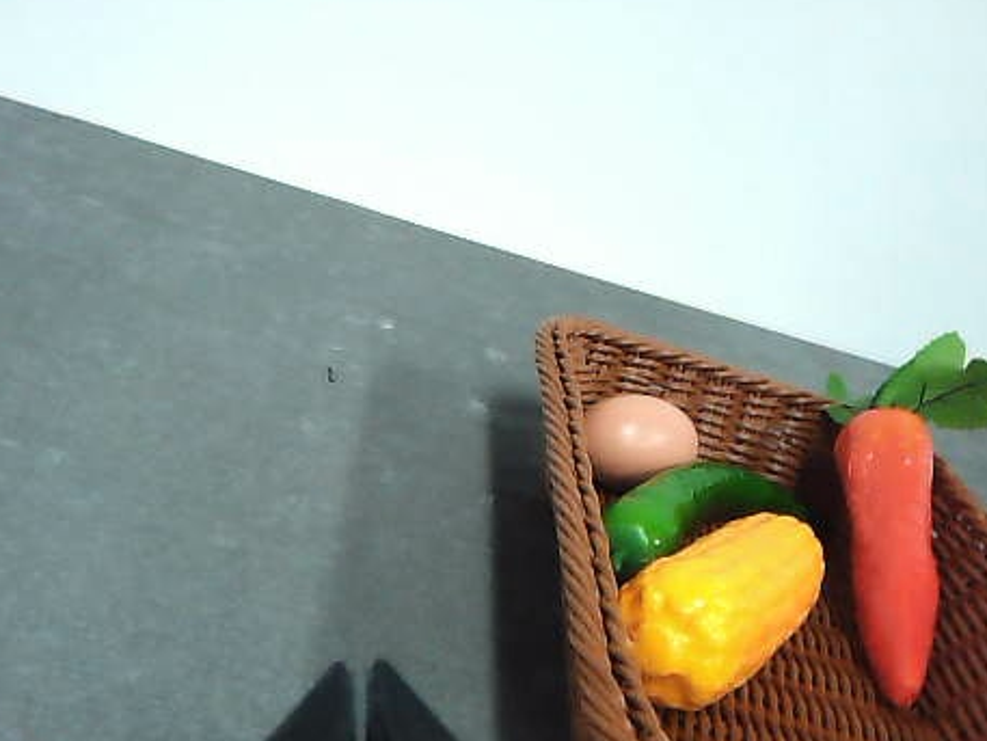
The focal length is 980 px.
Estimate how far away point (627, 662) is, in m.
0.248
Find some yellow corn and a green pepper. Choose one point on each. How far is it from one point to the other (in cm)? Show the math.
Yellow corn: pixel (707, 612), depth ≈ 29.4 cm
Green pepper: pixel (659, 515), depth ≈ 37.2 cm
Gap across the image ≈ 2.6 cm
Depth gap = 37.2 - 29.4 = 7.8 cm
Distance = sqrt(gap across the image^2 + depth gap^2) = sqrt(2.6^2 + 7.8^2) = 8.2 cm
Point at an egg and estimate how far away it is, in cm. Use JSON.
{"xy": [640, 435], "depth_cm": 42.2}
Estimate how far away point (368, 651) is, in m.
0.324
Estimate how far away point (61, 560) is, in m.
0.317
